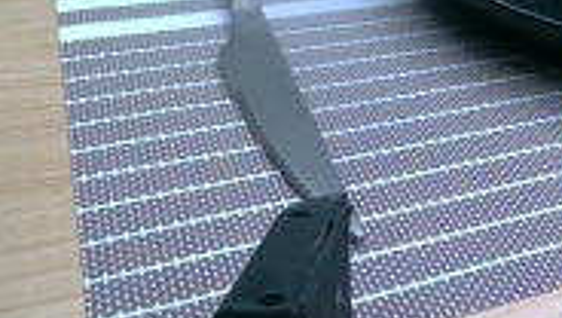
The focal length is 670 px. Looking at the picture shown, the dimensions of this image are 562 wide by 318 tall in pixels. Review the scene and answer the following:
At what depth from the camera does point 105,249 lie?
0.17 metres

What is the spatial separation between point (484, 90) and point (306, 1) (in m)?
0.09

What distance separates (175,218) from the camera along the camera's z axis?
17.8 cm

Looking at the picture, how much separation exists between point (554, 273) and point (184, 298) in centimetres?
8.9

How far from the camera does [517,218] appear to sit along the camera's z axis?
0.17 meters

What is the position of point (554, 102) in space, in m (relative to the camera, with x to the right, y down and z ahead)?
(0.091, -0.020, 0.212)

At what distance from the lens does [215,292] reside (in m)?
0.16

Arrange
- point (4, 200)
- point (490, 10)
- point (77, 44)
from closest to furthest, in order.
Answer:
point (4, 200), point (490, 10), point (77, 44)

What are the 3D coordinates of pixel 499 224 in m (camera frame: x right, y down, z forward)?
(0.058, 0.017, 0.169)

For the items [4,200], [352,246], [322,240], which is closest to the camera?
[322,240]

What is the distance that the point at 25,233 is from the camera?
17.7 centimetres

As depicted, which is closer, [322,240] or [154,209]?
[322,240]

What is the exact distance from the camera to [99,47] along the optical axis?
0.24m

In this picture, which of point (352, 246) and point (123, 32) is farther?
point (123, 32)

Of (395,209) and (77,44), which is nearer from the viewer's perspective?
(395,209)

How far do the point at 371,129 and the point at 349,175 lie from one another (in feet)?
0.07

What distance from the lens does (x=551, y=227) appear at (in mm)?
167

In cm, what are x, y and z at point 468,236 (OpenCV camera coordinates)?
(4.9, 2.0, 16.6)

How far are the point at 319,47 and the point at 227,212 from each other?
0.289 ft

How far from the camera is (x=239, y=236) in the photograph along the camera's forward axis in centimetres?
17.1

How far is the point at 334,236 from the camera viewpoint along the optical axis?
3.53 inches

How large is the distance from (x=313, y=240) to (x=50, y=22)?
0.658 ft
